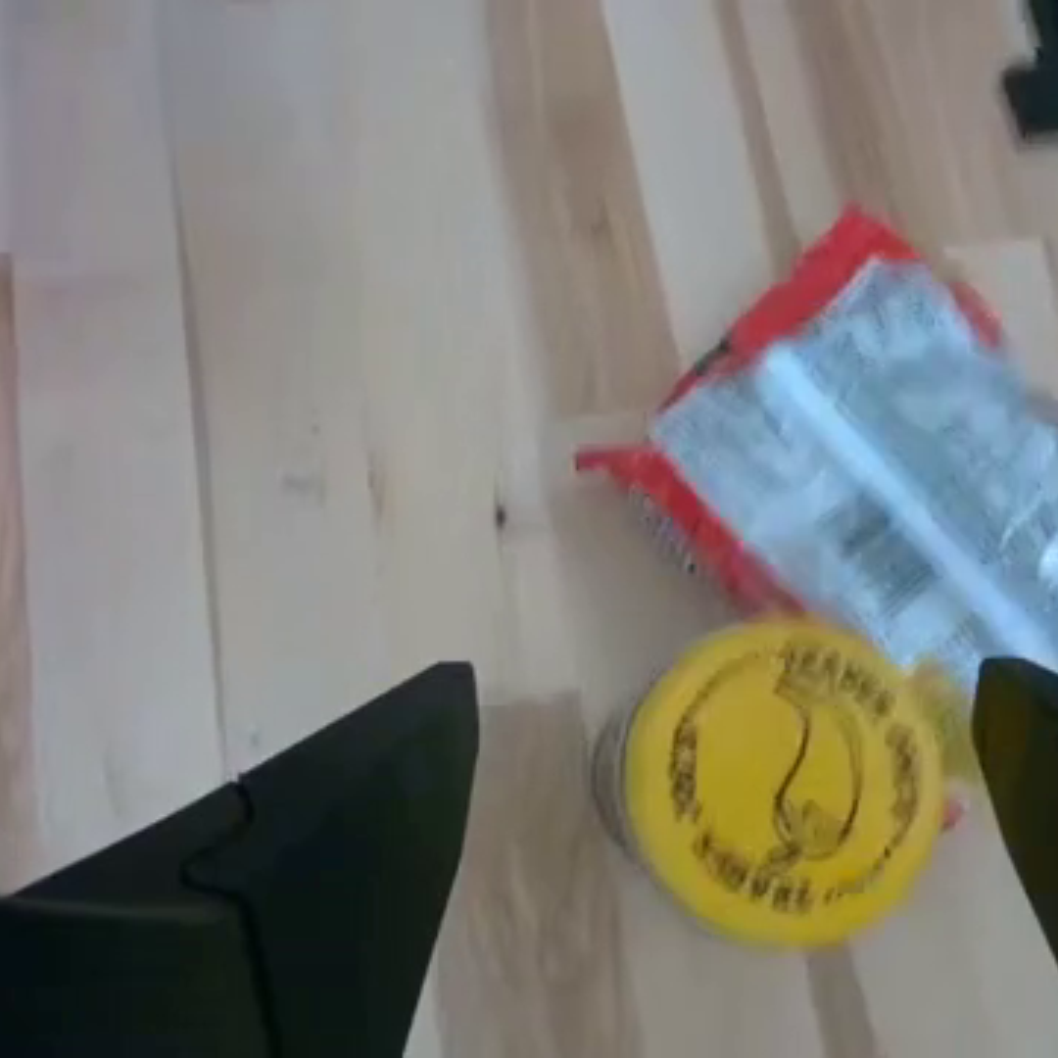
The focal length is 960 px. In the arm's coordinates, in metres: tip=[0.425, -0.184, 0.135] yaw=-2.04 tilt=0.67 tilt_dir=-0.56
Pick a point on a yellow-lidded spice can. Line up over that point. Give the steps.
Yellow-lidded spice can: pixel (789, 780)
Where the gripper would land: (708, 736)
Error right in the picture ≈ 0.012 m
Error up in the picture ≈ -0.006 m
Picture right, in the arm's axes = (cos(yaw), sin(yaw)) = (cos(-2.04), sin(-2.04)) = (-0.452, -0.892)
Picture up, in the arm's axes = (-sin(yaw), cos(yaw)) = (0.892, -0.452)
Move = error right * picture right + error up * picture up = 0.012 * (-0.452, -0.892) + (-0.006) * (0.892, -0.452) = (-0.011, -0.008) m
Target = tip + move = (0.425, -0.184) + (-0.011, -0.008) = (0.414, -0.192) m
Distance to move = sqrt((-0.011)^2 + (-0.008)^2) = 0.014 m
Lined up before moving (within 0.02 m)? 0.014 < 0.02, so yes
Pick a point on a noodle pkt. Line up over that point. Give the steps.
Noodle pkt: pixel (921, 504)
Where the gripper would land: (708, 736)
Error right in the picture ≈ 0.062 m
Error up in the picture ≈ 0.064 m
Picture right, in the arm's axes = (cos(yaw), sin(yaw)) = (cos(-2.04), sin(-2.04)) = (-0.452, -0.892)
Picture up, in the arm's axes = (-sin(yaw), cos(yaw)) = (0.892, -0.452)
Move = error right * picture right + error up * picture up = 0.062 * (-0.452, -0.892) + 0.064 * (0.892, -0.452) = (0.029, -0.084) m
Target = tip + move = (0.425, -0.184) + (0.029, -0.084) = (0.454, -0.268) m
Distance to move = sqrt(0.029^2 + (-0.084)^2) = 0.089 m
Lined up before moving (within 0.02 m)? 0.089 >= 0.02, so no
